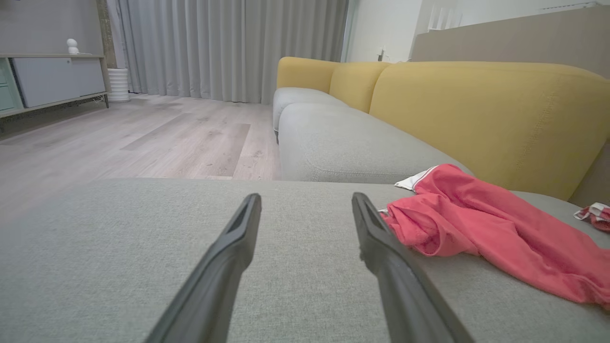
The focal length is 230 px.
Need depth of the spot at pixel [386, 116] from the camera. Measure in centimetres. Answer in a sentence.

The camera is separated from the spot at pixel [386, 116] by 138 centimetres.

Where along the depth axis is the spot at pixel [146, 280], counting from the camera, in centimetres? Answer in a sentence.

The distance from the camera to the spot at pixel [146, 280] is 21 centimetres.

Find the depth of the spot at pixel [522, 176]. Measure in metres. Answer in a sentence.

The spot at pixel [522, 176] appears at a camera distance of 0.66 metres.

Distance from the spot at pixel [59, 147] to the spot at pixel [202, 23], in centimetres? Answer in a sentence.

A string stretched from the spot at pixel [202, 23] to the spot at pixel [59, 147] would measure 242 centimetres.

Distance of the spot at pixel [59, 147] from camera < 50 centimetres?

no

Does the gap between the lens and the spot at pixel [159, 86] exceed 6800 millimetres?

no

